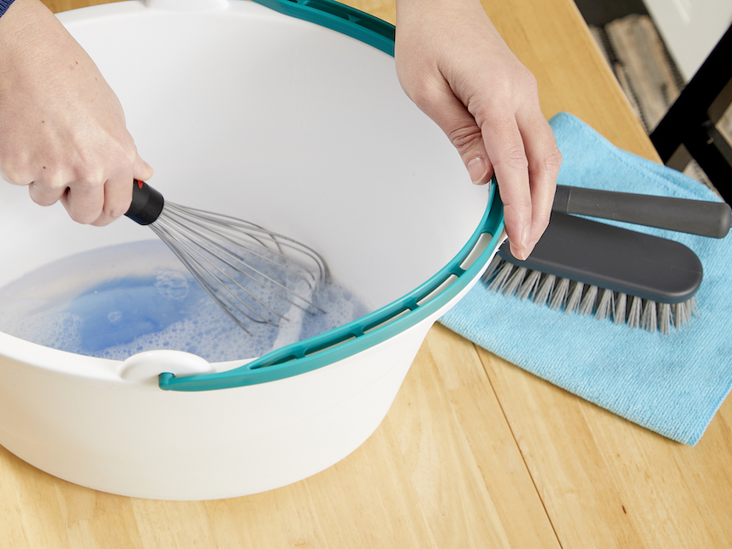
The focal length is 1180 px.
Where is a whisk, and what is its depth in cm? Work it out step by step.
Location: (234, 259)
Edge pixels: (132, 203), (322, 312)
Size in the image = √((322 - 132)² + (312 - 203)²) = 219 px
True size ≈ 14.1 cm
Depth = focal length · true size / size in the image = 1180 · 14.1 / 219 = 76.0 cm
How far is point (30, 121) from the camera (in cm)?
58.3
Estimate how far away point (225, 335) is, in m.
0.73
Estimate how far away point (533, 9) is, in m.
0.83
